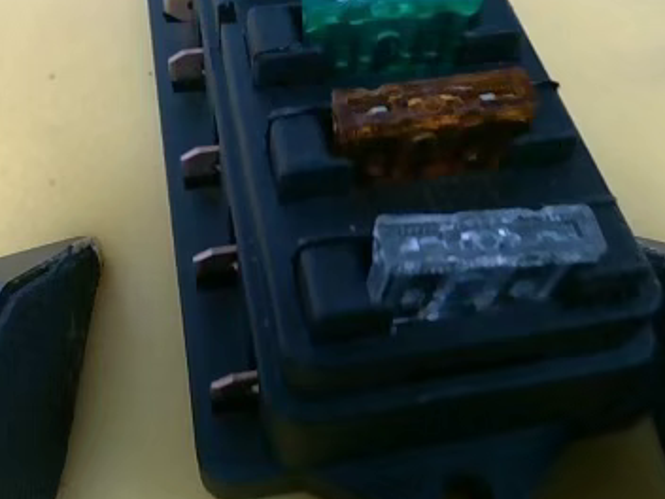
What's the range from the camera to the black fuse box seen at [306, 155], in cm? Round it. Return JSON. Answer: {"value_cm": 8}
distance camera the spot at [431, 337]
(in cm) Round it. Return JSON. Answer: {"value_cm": 7}
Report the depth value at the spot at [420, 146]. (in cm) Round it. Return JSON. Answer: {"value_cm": 8}
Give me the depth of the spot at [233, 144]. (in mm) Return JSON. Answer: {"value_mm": 90}
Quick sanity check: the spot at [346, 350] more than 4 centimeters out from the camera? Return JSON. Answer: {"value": true}
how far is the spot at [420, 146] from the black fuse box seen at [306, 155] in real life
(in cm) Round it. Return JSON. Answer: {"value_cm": 1}
